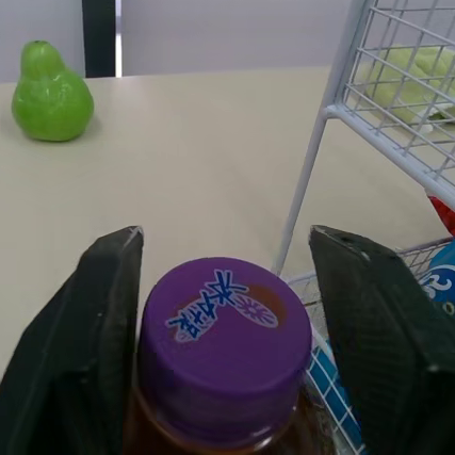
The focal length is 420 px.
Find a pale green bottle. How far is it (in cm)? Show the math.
Pixel: (52, 106)
Endpoints: (46, 140), (61, 60)
Apparent size = sqrt((61 - 46)**2 + (140 - 60)**2) = 81 px
Physical size ~ 7.4 cm
Depth = focal length * physical size / apparent size = 420 * 7.4 / 81 = 38.4 cm
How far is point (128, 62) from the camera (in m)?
0.70
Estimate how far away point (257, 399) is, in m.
0.06
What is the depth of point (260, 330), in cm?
6.9
